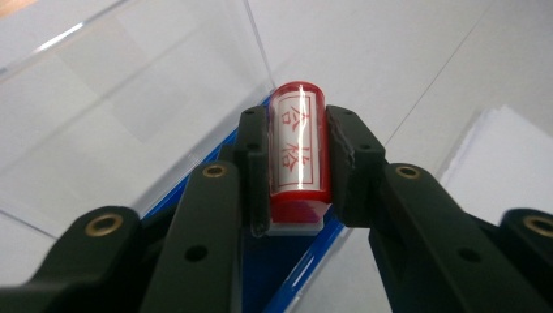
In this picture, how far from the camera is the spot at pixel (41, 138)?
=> About 0.180 meters from the camera.
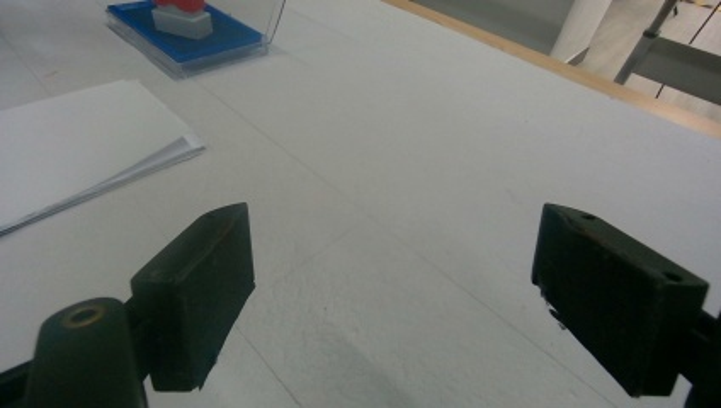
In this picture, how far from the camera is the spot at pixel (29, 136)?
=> About 0.225 meters from the camera.
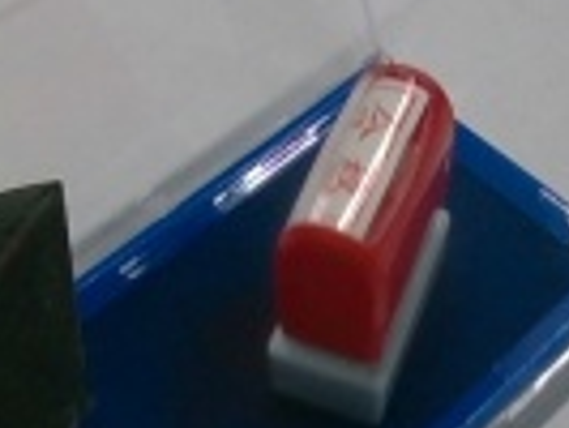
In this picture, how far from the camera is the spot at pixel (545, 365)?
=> About 0.185 meters from the camera.
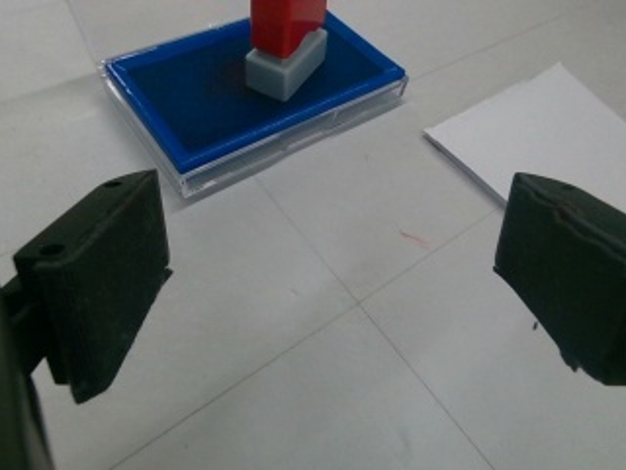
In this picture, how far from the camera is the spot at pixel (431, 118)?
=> About 0.232 meters from the camera.
